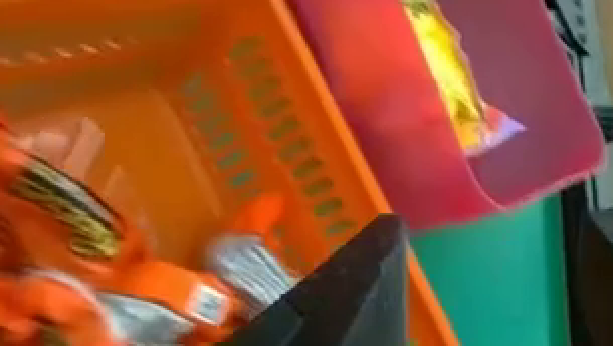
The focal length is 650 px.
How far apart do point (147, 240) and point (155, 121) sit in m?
0.041

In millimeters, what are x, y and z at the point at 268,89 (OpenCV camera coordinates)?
(-11, -27, 212)

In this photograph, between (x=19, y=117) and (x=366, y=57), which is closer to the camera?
(x=19, y=117)

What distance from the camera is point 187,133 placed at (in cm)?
23.1

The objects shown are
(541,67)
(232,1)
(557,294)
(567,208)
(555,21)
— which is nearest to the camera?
(232,1)

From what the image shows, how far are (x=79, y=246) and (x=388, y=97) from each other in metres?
0.118

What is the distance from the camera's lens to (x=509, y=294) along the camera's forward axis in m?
0.325

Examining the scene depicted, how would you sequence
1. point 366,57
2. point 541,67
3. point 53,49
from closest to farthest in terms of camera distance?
point 53,49
point 366,57
point 541,67

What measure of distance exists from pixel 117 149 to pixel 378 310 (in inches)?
6.03

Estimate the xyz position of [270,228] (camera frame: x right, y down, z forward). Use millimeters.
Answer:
(-11, 17, 213)

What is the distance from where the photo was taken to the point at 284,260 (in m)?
0.214

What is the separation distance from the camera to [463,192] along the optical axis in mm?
226

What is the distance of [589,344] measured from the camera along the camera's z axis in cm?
34.6

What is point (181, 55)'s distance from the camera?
8.53 inches

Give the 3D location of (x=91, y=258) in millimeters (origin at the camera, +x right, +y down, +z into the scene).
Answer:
(-53, 21, 179)

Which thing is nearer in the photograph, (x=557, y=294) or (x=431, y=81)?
(x=431, y=81)

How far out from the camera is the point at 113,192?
8.18 inches

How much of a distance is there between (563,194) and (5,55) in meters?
0.334

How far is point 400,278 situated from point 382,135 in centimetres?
16.2

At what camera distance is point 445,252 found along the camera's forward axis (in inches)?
12.04

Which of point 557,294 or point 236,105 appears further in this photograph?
point 557,294

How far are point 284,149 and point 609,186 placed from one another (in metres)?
0.325

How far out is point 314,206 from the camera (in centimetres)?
21.2
